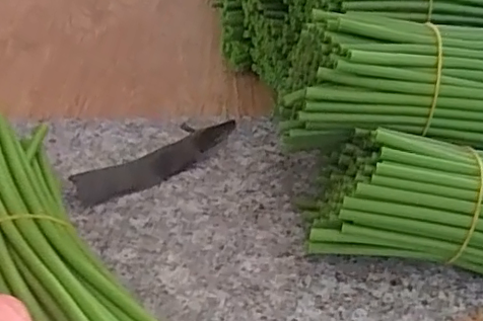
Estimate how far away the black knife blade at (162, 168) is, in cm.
34.5
